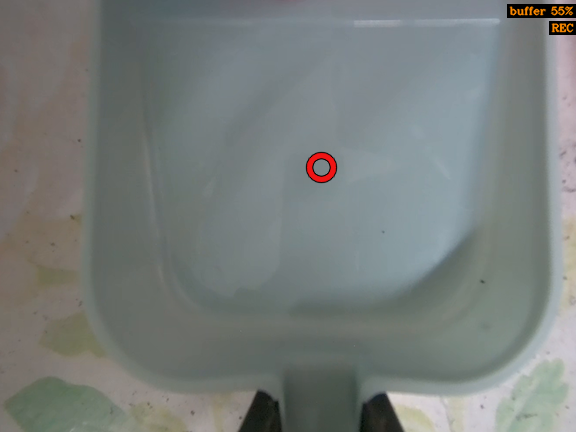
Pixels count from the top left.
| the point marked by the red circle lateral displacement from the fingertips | Right: 0.1 cm |
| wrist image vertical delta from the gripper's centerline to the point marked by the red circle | Up: 5.4 cm |
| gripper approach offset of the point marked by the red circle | 2.9 cm |
